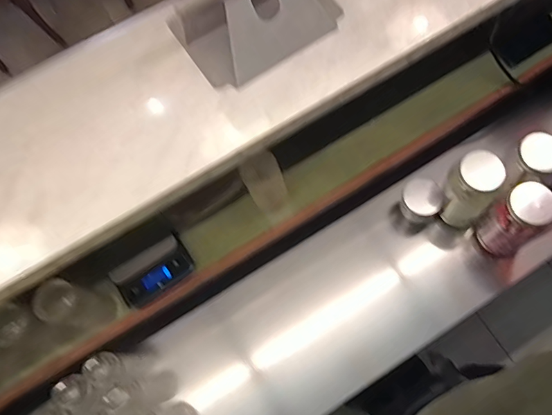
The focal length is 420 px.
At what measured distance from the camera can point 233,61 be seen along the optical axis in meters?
0.677

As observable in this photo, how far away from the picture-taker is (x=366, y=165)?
0.949m

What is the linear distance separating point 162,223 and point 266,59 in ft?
1.286

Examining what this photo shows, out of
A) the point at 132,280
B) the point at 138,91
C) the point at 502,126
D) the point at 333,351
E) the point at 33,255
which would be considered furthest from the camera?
the point at 333,351

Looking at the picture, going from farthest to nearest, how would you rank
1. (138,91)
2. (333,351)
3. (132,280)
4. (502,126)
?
1. (333,351)
2. (502,126)
3. (132,280)
4. (138,91)

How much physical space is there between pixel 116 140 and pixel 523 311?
2010mm

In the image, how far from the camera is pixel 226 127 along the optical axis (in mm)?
684

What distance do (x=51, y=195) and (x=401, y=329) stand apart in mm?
1612

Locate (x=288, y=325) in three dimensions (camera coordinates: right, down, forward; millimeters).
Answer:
(64, 549, 1915)

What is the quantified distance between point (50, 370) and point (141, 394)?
0.185 metres

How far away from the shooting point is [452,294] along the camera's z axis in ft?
5.686

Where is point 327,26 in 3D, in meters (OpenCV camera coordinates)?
(0.089, -0.302, 0.705)

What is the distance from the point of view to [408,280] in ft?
5.921

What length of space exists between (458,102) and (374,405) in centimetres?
125.0

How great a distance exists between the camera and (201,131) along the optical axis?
2.256ft

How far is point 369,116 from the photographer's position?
3.052 ft

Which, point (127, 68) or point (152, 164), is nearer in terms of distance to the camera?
point (152, 164)

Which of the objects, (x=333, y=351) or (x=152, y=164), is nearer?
(x=152, y=164)

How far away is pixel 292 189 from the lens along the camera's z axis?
89.6cm

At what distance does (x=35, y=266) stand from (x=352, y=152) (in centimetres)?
63.2

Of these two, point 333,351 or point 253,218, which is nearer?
point 253,218

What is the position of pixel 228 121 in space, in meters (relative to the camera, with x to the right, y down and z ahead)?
(-0.072, -0.137, 0.688)

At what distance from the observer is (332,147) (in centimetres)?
92.4
